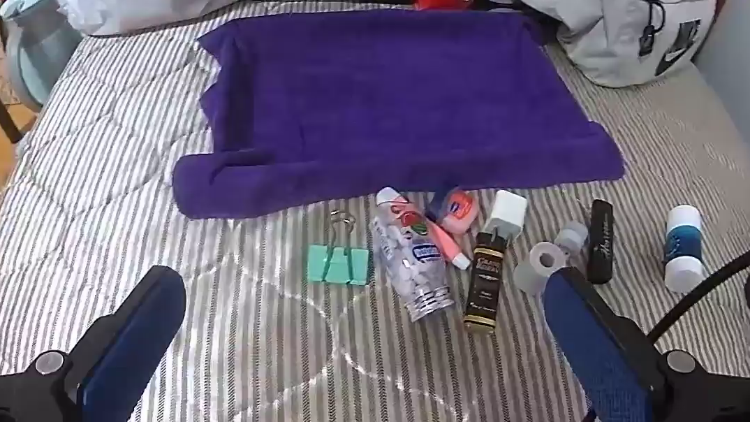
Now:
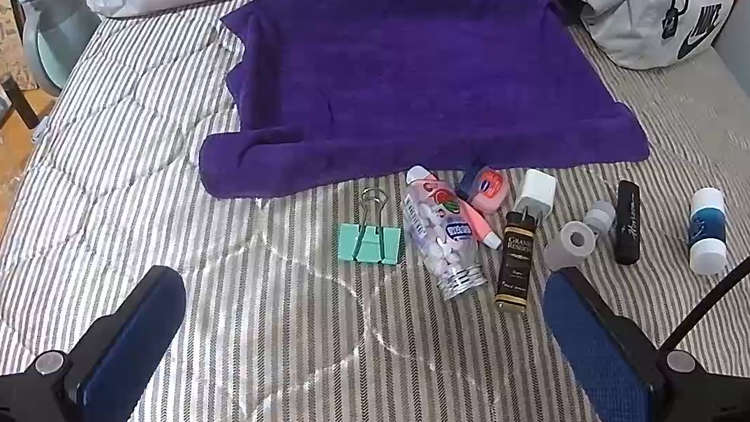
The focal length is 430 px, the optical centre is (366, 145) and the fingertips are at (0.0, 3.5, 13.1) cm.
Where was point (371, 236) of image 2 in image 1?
[340, 258]
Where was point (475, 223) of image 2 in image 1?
[444, 244]
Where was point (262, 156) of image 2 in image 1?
[234, 177]
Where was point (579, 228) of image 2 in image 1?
[548, 248]
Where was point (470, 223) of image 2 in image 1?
[438, 245]
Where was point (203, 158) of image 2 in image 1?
[176, 179]
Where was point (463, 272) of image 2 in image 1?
[430, 293]
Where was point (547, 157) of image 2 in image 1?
[520, 177]
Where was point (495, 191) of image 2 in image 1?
[465, 212]
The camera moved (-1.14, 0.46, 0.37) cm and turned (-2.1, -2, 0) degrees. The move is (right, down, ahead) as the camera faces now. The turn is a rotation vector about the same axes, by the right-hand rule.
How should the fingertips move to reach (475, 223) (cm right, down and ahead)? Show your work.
In image 1: (444, 244)
Lens distortion: too large to triangulate
Estimated depth ≈ 30.3 cm
Right of the camera ≈ 8.0 cm
Down from the camera ≈ 5.6 cm
Offset = (right, down, depth) − fingertips = (8.0, 5.6, 30.3) − (0.0, 3.5, 13.1) = (8.0, 2.1, 17.2) cm
Between the fingers? no
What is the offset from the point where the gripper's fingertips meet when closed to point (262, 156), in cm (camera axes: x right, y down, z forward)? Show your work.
In image 1: (234, 177)
Lens distortion: too large to triangulate
Estimated depth ≈ 30.0 cm
Right of the camera ≈ -7.4 cm
Down from the camera ≈ 0.7 cm
Offset = (right, down, depth) − fingertips = (-7.4, 0.7, 30.0) − (0.0, 3.5, 13.1) = (-7.4, -2.8, 16.9) cm
Between the fingers? no
